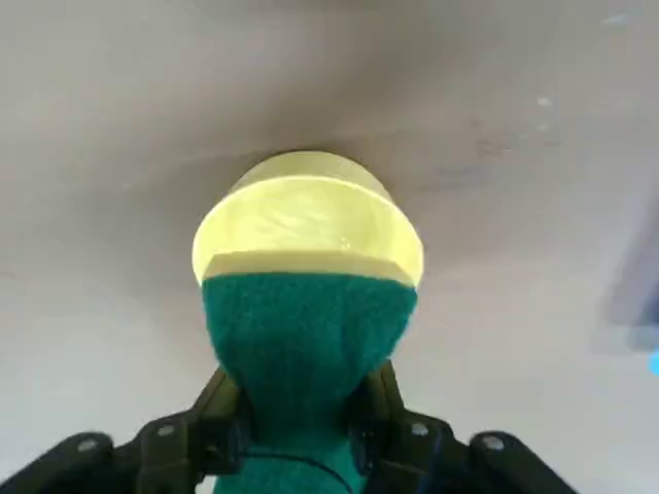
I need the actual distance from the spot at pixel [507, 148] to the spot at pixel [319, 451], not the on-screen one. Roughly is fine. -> 17 cm
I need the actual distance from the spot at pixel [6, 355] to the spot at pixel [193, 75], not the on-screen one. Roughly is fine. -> 30 cm
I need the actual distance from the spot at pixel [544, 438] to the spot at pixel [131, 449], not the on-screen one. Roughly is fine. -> 50 cm
